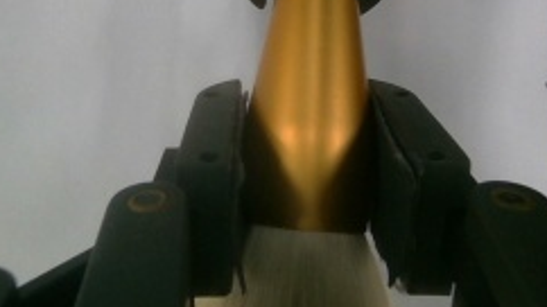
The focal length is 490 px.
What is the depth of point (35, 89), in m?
0.14
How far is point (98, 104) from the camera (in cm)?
14.7
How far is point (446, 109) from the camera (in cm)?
16.8
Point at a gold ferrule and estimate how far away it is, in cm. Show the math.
Location: (306, 152)
Edge pixels: (249, 108), (367, 108)
Size in the image = 367 - 249 = 118 px
True size ~ 1.9 cm
Distance = focal length * true size / size in the image = 490 * 1.9 / 118 = 7.9 cm
